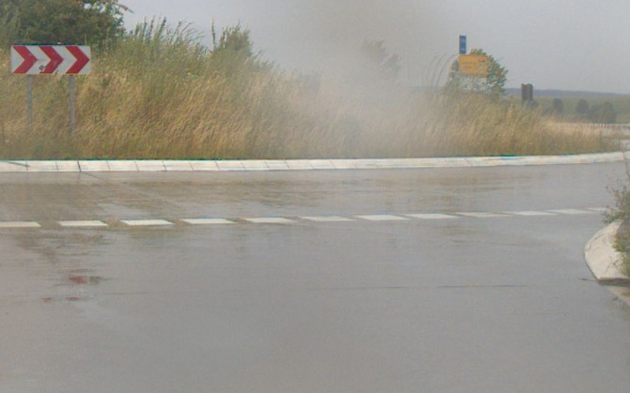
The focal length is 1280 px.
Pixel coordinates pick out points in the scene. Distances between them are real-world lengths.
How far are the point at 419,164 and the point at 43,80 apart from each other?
736 cm

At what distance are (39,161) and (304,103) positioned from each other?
27.8 ft

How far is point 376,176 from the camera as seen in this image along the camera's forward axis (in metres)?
24.4

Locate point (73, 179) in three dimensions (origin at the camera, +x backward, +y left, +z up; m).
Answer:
(-21.10, 4.02, 0.25)

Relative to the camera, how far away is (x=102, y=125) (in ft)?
77.3

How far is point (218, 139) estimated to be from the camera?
2386cm

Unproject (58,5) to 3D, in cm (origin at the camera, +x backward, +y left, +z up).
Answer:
(-3890, 792, 563)

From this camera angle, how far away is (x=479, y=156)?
2633 centimetres

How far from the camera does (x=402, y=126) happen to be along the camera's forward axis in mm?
29003

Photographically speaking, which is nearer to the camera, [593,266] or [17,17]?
[593,266]

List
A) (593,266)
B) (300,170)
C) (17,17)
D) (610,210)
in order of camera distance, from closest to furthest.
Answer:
(593,266), (610,210), (300,170), (17,17)

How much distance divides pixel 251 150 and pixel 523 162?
648 centimetres

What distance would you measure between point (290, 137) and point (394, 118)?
13.5 ft

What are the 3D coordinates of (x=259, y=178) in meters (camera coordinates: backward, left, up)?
(-22.69, 0.99, 0.30)

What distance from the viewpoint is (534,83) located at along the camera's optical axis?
1696 inches

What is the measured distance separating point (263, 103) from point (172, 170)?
20.9ft

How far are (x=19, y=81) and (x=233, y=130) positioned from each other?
4.98 metres

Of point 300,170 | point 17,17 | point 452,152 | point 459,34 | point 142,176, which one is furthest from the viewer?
point 459,34

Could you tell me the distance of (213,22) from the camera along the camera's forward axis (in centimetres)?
4440

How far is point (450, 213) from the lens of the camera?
53.4 feet

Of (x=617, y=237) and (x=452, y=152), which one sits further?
(x=452, y=152)

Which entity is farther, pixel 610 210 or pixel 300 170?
pixel 300 170

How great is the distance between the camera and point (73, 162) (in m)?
21.2
